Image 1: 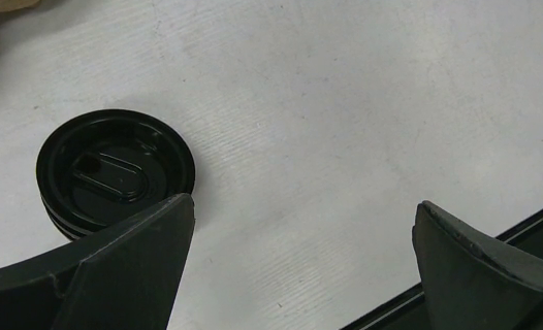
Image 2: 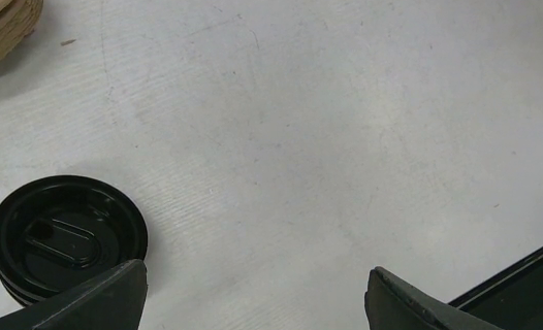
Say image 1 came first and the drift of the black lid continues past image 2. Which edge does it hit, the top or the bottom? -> the bottom
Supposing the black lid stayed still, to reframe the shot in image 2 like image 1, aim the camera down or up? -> down
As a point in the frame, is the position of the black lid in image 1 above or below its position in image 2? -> above
